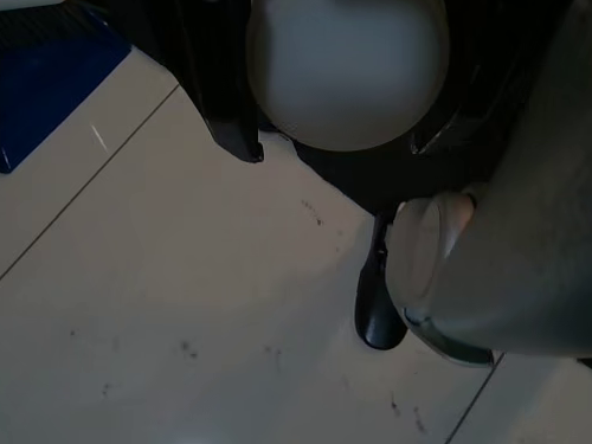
[INFO] depth order the pale round-ended bottle located at (345, 45) vs the point at (210, 289) - farther: the point at (210, 289)
[INFO] depth order the point at (178, 72) vs the point at (321, 195) - farther: the point at (321, 195)
[INFO] the point at (107, 308) → the pale round-ended bottle located at (345, 45) length: 0.593 m
